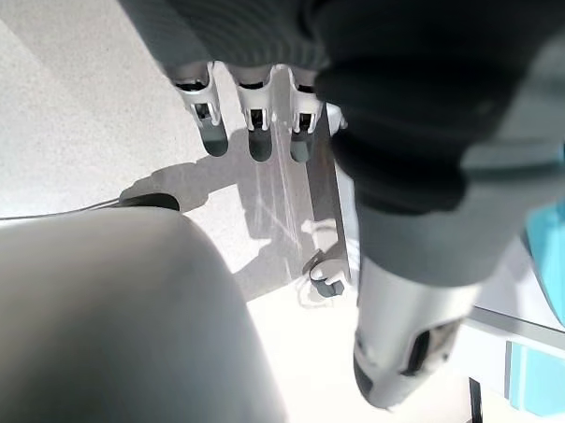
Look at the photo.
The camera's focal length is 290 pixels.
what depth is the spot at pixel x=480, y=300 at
About 0.431m.
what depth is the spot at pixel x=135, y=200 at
About 0.624m.
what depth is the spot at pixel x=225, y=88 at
About 0.713m.
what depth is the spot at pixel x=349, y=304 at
About 0.896m.
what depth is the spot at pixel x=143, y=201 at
About 0.625m.
